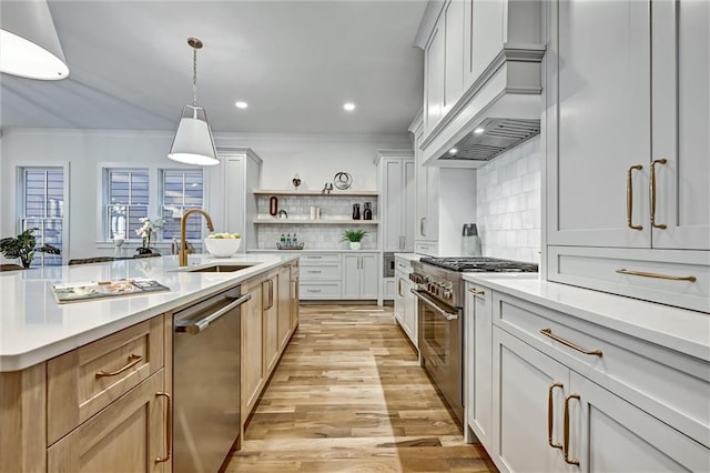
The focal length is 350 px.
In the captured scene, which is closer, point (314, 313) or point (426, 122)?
point (426, 122)

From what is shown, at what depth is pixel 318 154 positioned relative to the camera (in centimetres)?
605

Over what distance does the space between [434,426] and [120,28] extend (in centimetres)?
385

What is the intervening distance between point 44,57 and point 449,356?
2.34 meters

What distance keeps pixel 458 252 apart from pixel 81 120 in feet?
19.7

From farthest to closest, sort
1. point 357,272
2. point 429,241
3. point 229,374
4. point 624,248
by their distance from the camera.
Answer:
point 357,272 → point 429,241 → point 229,374 → point 624,248

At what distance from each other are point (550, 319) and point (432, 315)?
4.40 ft

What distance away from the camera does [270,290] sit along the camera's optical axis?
2369 millimetres

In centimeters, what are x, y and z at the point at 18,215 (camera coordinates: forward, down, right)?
(588, -34, -563)

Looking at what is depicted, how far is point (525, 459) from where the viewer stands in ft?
4.00

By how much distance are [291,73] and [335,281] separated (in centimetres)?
304

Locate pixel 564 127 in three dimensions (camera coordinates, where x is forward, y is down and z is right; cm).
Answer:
(143, -44, 85)

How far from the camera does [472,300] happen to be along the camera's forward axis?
176 cm

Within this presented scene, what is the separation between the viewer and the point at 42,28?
1.20 m

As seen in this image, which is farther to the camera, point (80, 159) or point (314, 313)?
point (80, 159)

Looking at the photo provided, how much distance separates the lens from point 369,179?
19.9ft

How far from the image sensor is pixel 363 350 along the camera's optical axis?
3273mm

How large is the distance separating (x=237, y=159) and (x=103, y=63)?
6.56 feet

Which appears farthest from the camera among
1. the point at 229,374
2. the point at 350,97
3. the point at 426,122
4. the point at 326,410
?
the point at 350,97

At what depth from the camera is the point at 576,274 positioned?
4.43ft

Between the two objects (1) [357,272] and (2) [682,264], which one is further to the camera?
(1) [357,272]

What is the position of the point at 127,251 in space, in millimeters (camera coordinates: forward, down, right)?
(5996, 255, -3888)

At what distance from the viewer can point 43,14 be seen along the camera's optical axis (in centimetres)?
120
